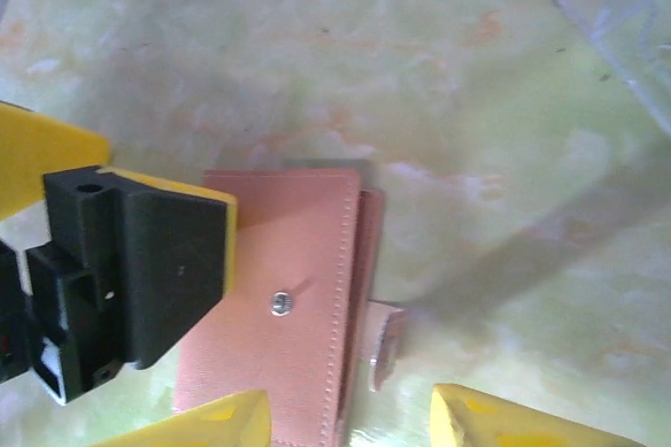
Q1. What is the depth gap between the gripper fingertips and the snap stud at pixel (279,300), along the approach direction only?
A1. 75mm

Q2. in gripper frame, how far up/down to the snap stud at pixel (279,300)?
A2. Down: 23mm

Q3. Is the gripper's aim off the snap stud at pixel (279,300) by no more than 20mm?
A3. No

